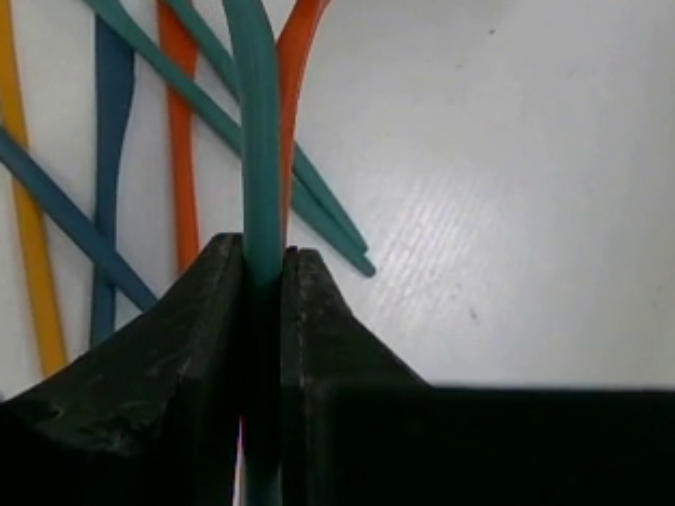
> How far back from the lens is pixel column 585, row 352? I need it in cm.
34.7
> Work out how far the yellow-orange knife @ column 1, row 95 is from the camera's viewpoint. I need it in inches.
10.5
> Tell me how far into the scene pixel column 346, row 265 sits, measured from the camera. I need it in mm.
310
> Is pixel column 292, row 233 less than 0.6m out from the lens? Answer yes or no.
yes
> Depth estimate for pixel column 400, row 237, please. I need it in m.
0.321
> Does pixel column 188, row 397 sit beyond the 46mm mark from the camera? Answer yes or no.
yes
